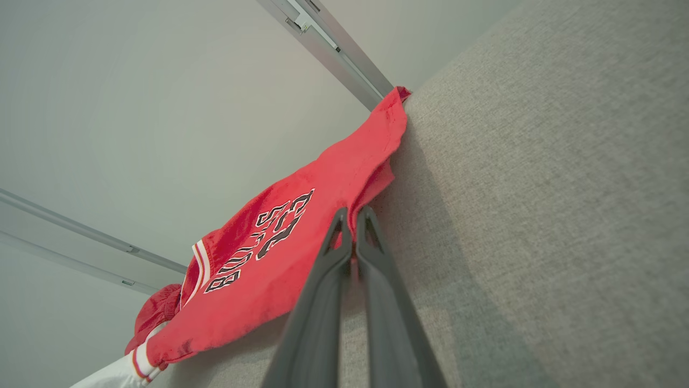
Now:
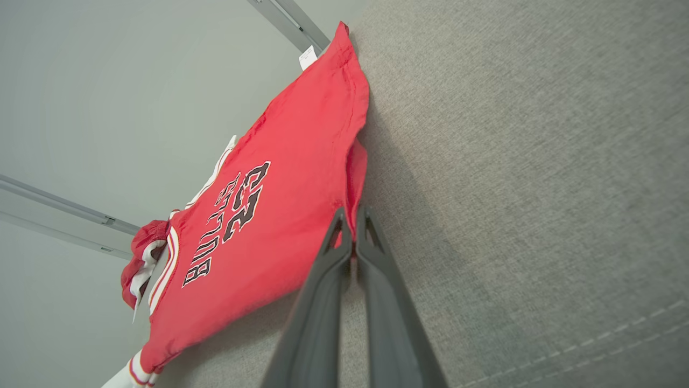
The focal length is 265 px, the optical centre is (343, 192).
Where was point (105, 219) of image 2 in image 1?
[130, 248]
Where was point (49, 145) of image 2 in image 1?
[74, 177]
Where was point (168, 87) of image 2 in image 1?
[195, 126]
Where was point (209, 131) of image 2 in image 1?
[238, 173]
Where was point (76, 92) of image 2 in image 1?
[98, 126]
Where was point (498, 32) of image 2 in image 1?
out of view
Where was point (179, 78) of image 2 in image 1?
[207, 117]
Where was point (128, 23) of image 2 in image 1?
[151, 55]
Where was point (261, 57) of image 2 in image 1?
[303, 97]
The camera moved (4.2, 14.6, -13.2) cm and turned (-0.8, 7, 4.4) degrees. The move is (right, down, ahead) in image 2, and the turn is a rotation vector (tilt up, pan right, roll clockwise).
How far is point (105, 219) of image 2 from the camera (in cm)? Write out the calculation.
Match in image 1: (130, 248)
Lens distortion: too large to triangulate
Depth ≈ 93.1 cm
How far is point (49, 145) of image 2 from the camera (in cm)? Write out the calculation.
Match in image 1: (74, 177)
Lens distortion: too large to triangulate
Depth ≈ 72.9 cm
